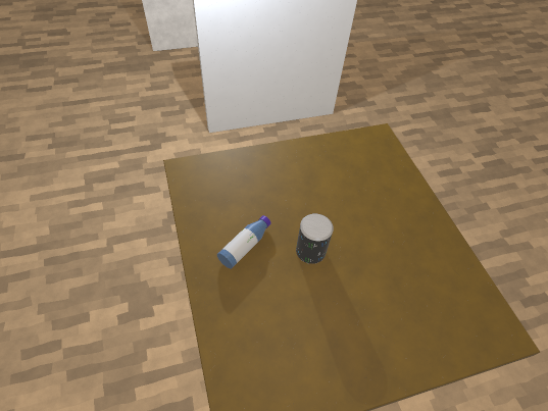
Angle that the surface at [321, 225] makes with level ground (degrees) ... 0
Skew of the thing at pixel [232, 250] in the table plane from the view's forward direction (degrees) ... 35
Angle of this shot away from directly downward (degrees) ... 38
